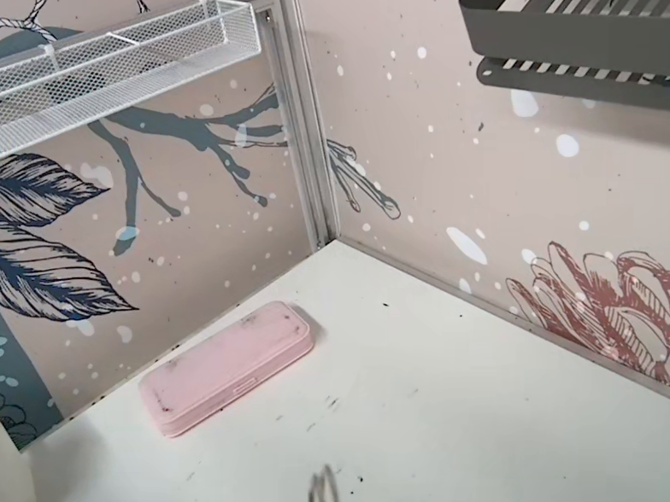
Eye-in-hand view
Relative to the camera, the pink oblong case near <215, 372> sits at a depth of 67 centimeters.
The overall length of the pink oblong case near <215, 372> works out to 20 centimeters.
